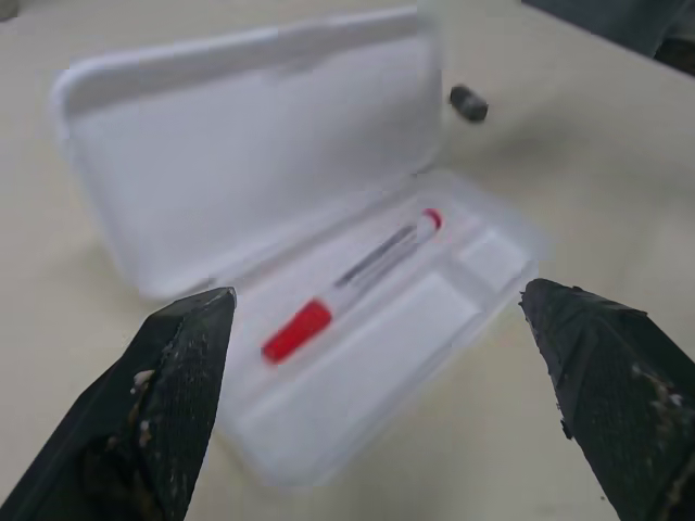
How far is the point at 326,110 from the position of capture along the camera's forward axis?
20.6 cm

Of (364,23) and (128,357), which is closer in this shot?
(128,357)

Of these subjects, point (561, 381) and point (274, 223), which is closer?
point (561, 381)

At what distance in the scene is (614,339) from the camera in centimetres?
7.0

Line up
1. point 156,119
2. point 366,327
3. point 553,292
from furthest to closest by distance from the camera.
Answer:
point 366,327 → point 156,119 → point 553,292

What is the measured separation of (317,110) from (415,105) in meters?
0.073

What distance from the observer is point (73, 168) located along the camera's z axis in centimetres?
14.5

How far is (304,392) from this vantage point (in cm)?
17.9

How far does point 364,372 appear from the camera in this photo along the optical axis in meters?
0.189

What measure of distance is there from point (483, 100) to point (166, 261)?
286 millimetres

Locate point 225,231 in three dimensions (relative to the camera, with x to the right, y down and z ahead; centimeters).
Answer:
(-5.6, -1.4, 19.6)

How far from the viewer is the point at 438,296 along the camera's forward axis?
22.2 cm

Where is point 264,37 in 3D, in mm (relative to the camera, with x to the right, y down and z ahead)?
(-33, -90, 170)

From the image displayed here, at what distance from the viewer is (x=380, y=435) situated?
0.565 ft

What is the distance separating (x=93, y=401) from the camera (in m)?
0.060

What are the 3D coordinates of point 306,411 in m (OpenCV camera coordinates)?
(-0.017, 0.061, 0.174)

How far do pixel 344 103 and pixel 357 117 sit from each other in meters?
0.012

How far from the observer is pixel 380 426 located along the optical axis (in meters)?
0.175

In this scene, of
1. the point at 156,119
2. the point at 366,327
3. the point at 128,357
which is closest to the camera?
the point at 128,357

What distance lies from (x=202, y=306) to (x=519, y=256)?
0.696 feet

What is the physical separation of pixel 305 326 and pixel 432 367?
0.200 ft
